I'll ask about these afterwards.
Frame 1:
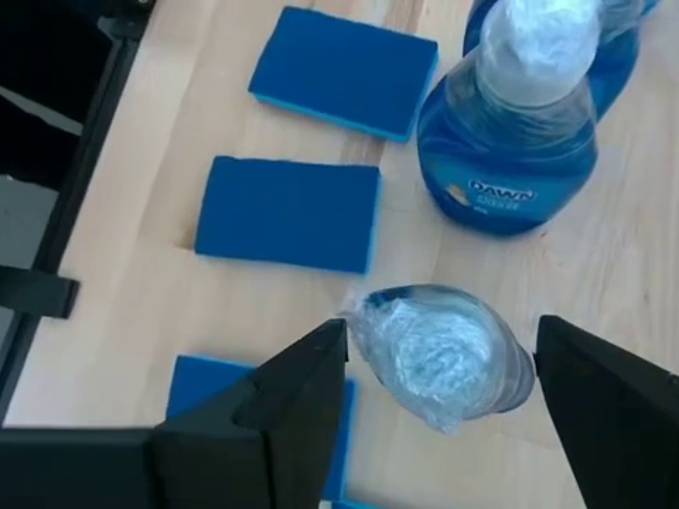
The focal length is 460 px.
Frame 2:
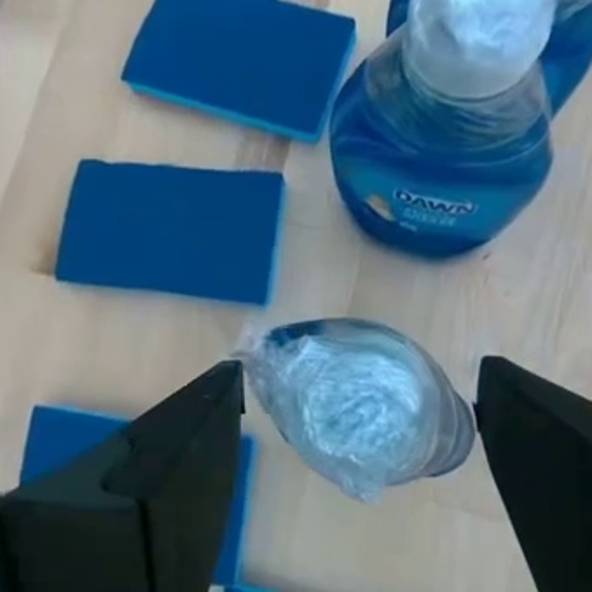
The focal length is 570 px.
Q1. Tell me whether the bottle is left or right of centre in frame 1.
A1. right

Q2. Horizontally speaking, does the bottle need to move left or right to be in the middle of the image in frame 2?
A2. left

